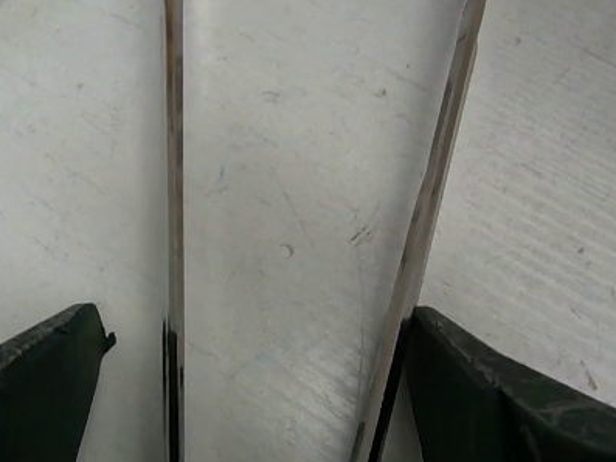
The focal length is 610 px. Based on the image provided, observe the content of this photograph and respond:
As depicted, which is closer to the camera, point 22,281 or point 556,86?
point 22,281

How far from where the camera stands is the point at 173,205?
16.4 cm

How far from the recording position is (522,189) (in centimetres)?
17.0

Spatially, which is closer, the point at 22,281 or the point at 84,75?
the point at 22,281

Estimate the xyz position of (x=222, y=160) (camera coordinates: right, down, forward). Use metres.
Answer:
(-0.024, -0.020, 0.170)

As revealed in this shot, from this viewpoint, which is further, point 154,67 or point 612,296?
point 154,67

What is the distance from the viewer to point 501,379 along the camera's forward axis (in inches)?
3.81

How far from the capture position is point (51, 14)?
18.7 centimetres

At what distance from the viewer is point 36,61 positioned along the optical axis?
0.590 feet

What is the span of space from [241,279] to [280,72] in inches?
2.56

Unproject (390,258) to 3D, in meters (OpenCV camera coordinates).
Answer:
(0.021, 0.007, 0.161)

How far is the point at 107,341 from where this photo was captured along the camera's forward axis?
15.0 centimetres

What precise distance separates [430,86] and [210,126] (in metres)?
0.065

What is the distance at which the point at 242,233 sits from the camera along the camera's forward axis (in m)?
0.162

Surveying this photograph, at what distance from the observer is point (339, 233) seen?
16.3 cm

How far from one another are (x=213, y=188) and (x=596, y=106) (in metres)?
0.113

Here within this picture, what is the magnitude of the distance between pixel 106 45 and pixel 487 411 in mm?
152

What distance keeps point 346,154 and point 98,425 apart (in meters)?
0.096

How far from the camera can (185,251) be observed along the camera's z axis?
0.159 m

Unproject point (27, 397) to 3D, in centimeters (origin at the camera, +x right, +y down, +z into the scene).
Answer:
(-5.0, 3.0, 10.5)

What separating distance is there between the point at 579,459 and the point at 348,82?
0.135m
